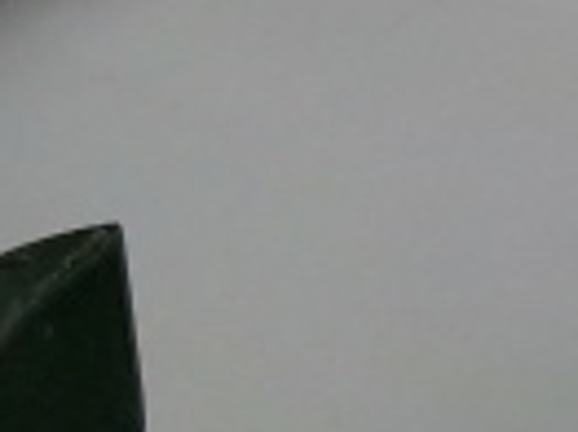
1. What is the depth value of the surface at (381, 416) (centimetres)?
26.0 cm
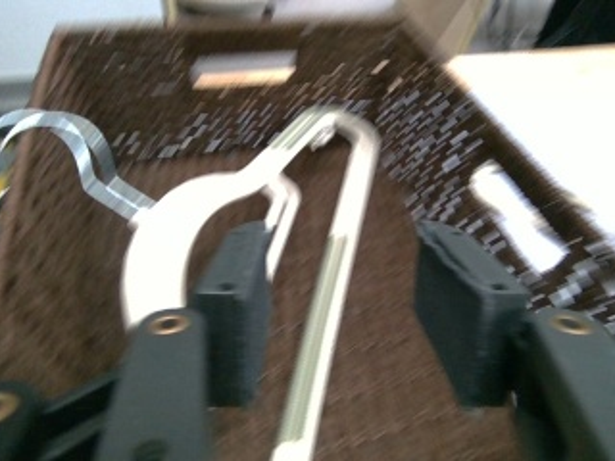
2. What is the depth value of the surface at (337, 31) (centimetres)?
32.6 cm
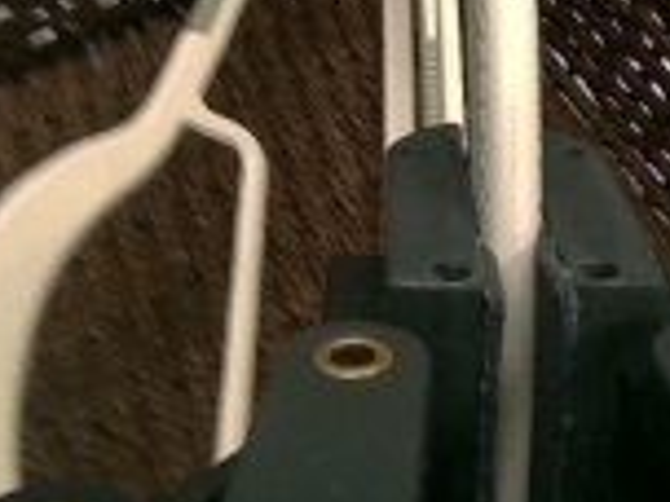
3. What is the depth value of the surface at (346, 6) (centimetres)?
34.4 cm
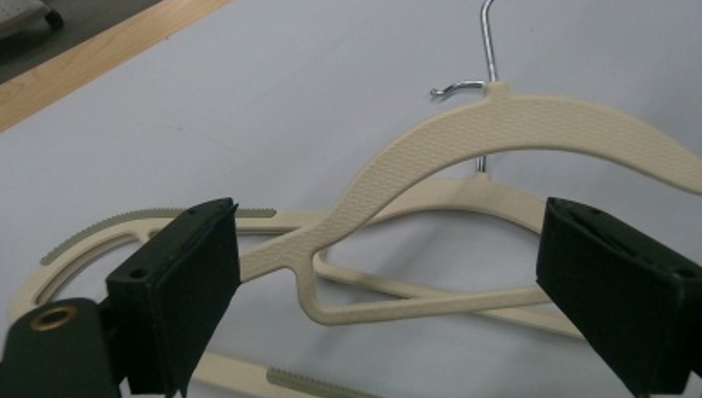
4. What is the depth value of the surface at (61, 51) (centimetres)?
134.3 cm
